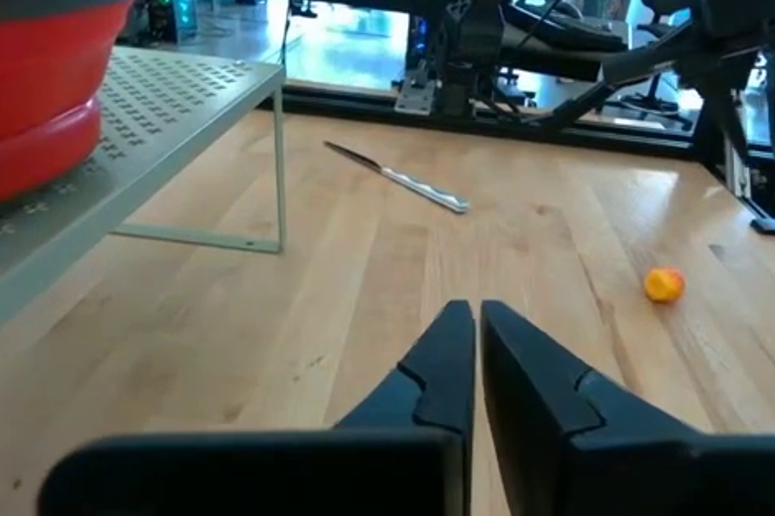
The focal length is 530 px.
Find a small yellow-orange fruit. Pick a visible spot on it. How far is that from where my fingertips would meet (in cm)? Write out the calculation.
Where the fingertips would meet: at (471, 318), depth ≈ 11.0 cm
Small yellow-orange fruit: at (665, 280), depth ≈ 43.7 cm
Forward = object depth − fingertip depth = 43.7 − 11.0 = 32.7 cm
Right of the fingertips ≈ 19.0 cm
Down from the fingertips ≈ 2.6 cm
Total distance = √(forward² + right² + down²) = √(32.7² + 19.0² + 2.6²) = 37.9 cm
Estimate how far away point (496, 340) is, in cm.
8.7
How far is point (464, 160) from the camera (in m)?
0.680
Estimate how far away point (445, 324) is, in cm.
9.2
